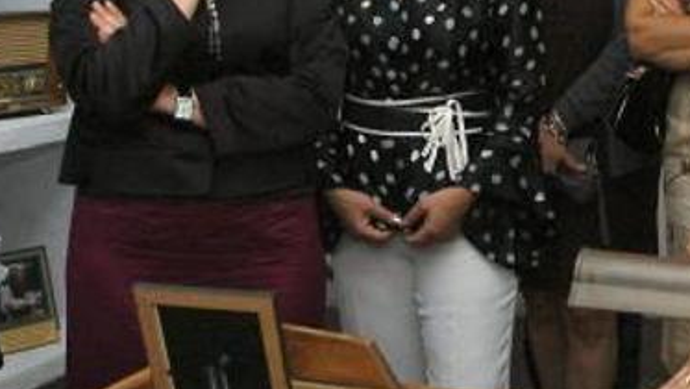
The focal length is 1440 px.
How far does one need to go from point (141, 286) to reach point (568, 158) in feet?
5.81

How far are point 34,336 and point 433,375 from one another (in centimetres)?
106

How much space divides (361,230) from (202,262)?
0.40 metres

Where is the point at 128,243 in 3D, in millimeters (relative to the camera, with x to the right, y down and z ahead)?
(-339, 77, 2251)

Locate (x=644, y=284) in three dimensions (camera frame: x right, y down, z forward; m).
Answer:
(0.28, 0.09, 1.37)

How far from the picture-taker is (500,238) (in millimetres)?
2556

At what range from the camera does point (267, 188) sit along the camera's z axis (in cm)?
228

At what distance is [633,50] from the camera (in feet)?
9.01

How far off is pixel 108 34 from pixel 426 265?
753 millimetres

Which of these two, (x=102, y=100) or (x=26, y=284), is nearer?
(x=102, y=100)

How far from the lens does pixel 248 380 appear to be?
56.6 inches

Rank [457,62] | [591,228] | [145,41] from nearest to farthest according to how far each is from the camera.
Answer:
[145,41], [457,62], [591,228]

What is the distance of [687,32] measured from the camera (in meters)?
2.61

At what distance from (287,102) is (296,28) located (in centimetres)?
14

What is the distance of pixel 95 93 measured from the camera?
2.16 m

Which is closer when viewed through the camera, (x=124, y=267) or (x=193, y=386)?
(x=193, y=386)

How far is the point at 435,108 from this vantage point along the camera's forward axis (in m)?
2.53

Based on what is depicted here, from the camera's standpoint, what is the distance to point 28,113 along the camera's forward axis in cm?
303

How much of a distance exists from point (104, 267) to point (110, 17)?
15.5 inches

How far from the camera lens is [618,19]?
3151mm

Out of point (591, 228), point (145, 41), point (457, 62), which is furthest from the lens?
point (591, 228)

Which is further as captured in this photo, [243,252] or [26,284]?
[26,284]

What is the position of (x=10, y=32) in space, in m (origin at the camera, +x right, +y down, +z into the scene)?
(-0.70, -0.34, 2.99)
